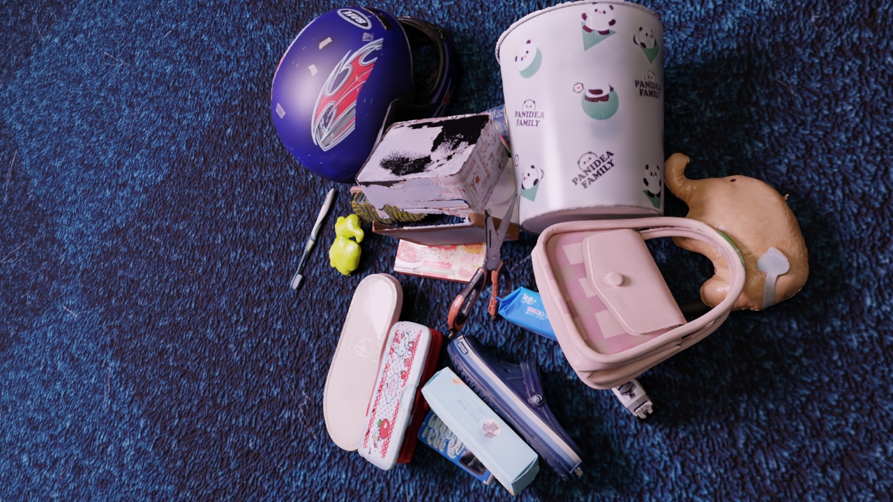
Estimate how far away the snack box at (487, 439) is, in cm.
84.4
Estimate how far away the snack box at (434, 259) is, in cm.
99.6
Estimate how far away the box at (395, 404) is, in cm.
90.5
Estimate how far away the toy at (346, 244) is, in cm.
105.7
